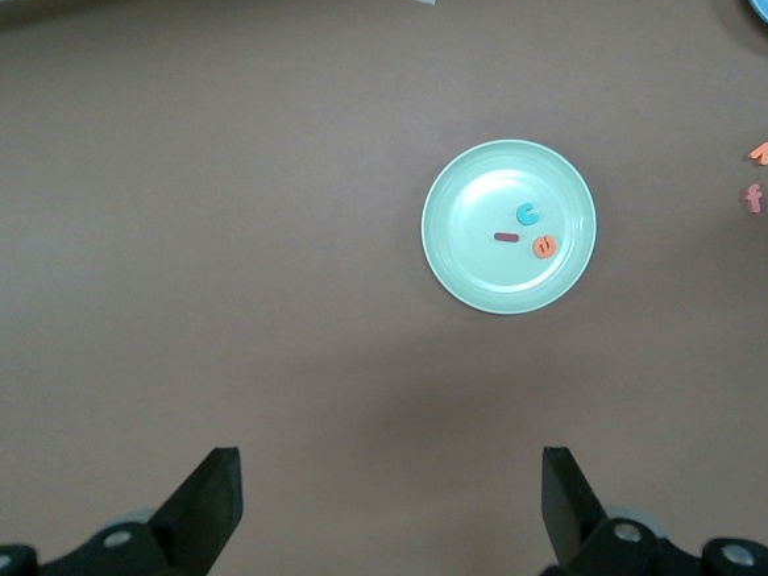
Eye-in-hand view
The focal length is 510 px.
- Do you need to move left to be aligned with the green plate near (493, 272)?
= No
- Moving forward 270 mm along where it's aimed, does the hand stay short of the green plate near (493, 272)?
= Yes
